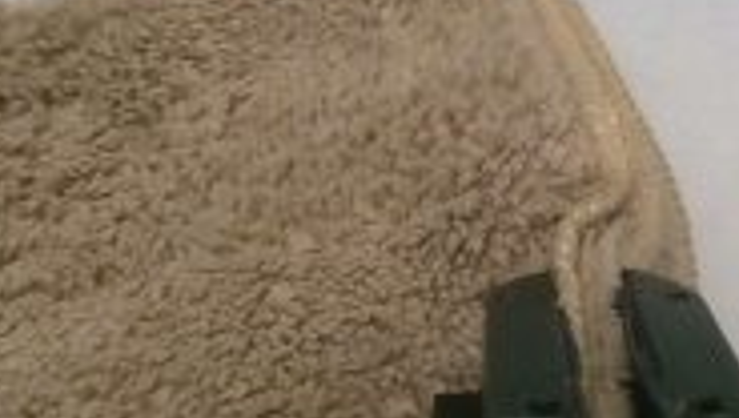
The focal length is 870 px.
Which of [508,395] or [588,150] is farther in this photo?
[588,150]

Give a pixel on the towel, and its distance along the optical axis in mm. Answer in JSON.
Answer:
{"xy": [146, 315], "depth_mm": 114}

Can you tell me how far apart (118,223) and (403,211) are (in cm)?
3.9

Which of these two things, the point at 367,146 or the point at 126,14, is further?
the point at 126,14

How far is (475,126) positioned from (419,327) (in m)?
0.03

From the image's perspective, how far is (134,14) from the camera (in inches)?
6.08

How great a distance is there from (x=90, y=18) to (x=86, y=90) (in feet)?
0.06

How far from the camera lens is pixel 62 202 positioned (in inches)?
4.99

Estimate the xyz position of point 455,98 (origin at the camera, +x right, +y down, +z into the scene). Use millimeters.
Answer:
(13, -16, 126)

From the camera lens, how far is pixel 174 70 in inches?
5.72

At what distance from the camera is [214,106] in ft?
0.46

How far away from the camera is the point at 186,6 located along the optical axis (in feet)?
0.52

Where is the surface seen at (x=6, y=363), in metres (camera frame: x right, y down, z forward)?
(-0.043, 0.019, 0.110)

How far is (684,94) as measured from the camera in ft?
0.57

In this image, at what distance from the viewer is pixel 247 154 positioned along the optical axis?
13.3 centimetres

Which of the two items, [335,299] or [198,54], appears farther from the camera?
[198,54]

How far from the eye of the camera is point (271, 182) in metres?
0.13
